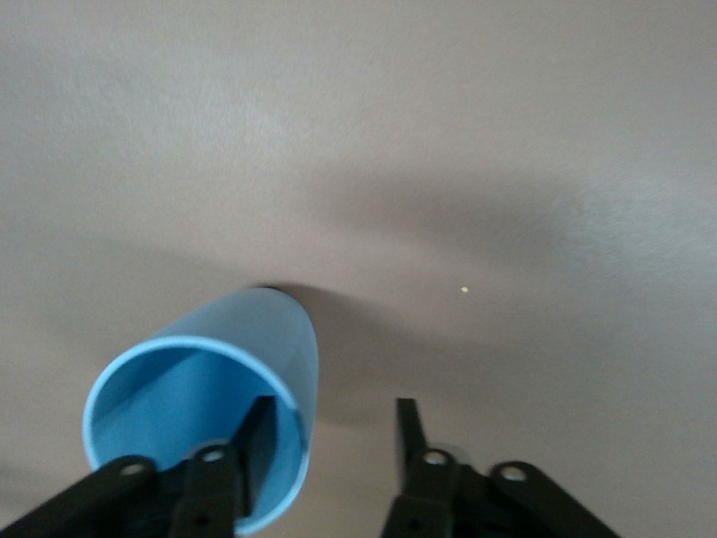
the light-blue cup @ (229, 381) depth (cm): 22.3
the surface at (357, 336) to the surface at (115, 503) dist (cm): 15.4
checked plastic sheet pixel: no checked plastic sheet visible
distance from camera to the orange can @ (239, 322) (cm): not found
